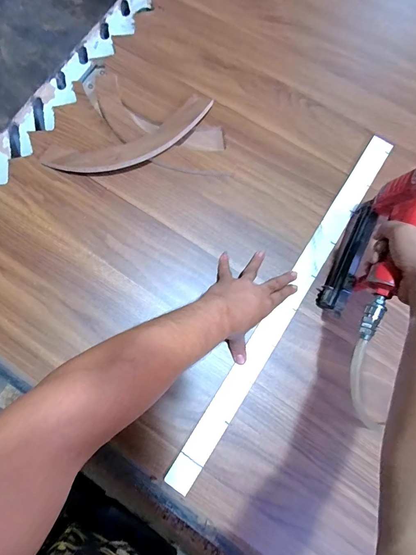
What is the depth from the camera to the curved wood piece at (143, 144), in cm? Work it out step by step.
Opposite edges: (42, 163), (213, 102)
Actual span parallel to the image plane ≈ 35.2 cm
Span in pixels = √((213 - 42)² + (163 - 102)²) = 182 px
Focal length ≈ 310 px
Depth = focal length × actual span / span in pixels = 310 × 35.2 / 182 = 60.0 cm
